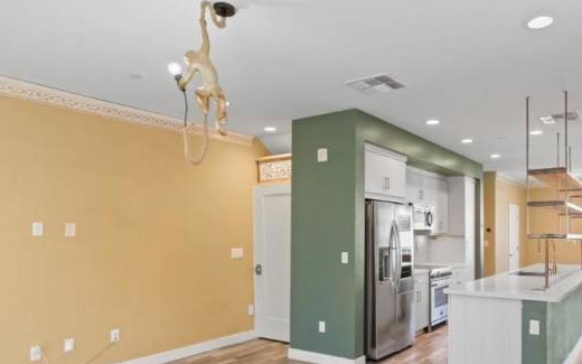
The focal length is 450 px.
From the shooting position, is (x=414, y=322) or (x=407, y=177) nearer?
(x=414, y=322)

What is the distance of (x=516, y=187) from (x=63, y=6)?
33.8ft

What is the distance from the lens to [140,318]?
16.3 feet

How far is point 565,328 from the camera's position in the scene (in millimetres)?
4196

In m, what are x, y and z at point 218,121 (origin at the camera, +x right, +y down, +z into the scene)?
(-0.37, -0.32, 2.51)

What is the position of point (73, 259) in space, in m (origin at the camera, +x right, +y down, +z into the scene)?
(-2.05, 0.75, 4.55)

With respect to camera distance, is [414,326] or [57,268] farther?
[414,326]

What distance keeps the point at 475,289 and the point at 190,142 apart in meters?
3.69

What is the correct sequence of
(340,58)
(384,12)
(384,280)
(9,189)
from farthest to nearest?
(384,280)
(9,189)
(340,58)
(384,12)

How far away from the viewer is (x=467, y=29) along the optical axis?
2884mm

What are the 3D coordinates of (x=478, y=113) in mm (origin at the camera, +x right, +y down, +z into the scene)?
(2047, -742, 4787)

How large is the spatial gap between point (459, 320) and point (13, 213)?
408 centimetres

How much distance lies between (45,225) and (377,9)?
11.5ft

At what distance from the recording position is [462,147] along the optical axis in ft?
21.9

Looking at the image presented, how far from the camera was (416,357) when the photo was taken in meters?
4.91

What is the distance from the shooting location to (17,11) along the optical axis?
3.01m

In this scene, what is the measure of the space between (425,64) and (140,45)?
211cm

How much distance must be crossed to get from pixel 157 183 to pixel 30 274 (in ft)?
5.04

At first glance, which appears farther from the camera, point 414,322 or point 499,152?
point 499,152

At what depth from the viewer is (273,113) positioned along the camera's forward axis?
5.10 metres

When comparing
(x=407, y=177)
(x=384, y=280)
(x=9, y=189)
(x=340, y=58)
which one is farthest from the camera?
(x=407, y=177)

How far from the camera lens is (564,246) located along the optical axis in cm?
1007

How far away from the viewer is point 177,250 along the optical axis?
539 centimetres
